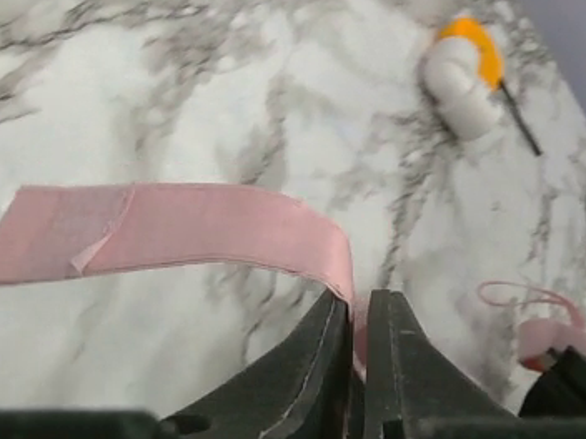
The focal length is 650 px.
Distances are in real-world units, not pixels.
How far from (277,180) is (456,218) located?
0.499ft

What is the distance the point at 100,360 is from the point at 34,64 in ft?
0.368

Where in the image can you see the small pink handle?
[546, 335]

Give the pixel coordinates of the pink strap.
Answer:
(188, 226)

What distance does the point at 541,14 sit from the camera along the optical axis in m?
0.632

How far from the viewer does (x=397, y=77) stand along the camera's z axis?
1.382 ft

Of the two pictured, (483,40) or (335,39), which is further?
(483,40)

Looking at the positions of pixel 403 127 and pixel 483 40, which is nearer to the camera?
pixel 403 127

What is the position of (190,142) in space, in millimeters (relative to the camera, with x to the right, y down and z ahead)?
(-44, -34, 295)

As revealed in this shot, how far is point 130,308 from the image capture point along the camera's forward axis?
0.253 meters

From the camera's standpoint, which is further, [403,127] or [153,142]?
[403,127]

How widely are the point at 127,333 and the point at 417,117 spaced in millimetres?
249

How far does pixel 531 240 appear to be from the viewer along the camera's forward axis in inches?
18.94

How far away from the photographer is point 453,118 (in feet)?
1.416

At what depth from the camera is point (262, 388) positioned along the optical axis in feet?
0.293

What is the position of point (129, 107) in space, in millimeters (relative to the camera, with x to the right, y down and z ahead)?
(-66, -46, 279)

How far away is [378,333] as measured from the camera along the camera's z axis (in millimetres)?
110

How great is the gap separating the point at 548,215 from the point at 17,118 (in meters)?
0.408

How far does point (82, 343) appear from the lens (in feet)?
0.780
